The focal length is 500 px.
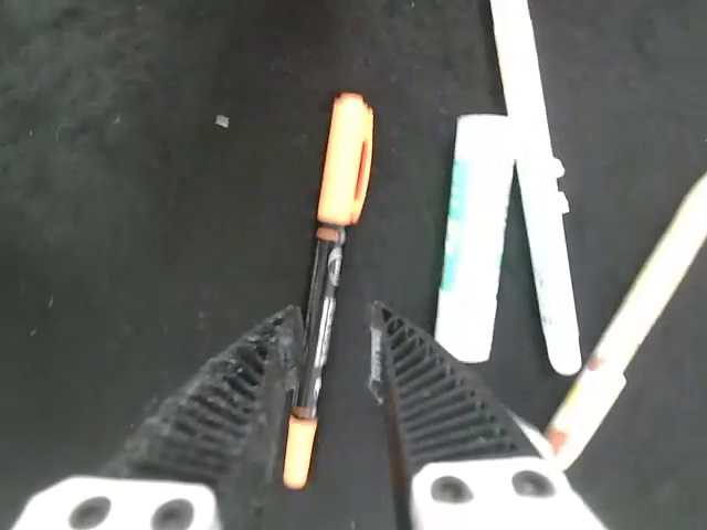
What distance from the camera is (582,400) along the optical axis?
206mm

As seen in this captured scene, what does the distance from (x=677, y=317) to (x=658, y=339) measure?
12mm

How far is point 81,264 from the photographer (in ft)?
0.587

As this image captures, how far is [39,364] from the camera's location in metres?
0.183

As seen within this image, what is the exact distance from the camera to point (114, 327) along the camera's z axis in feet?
0.604

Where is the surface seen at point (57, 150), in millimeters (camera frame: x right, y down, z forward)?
(-99, -37, 172)

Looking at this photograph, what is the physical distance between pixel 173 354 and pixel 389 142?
0.112 meters

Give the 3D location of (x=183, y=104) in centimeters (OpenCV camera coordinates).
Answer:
(-5.6, -5.4, 17.4)

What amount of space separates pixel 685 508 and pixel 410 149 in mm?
207

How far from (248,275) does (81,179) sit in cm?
6.6

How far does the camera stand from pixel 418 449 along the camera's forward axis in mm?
87

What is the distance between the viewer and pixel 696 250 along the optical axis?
20.5cm

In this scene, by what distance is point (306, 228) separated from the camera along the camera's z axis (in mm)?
186

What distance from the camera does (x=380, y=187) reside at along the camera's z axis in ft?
0.610

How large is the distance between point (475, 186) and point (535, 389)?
3.59 inches

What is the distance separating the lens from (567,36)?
7.28 inches

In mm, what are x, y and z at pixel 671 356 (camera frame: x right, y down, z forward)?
(136, 41, 212)
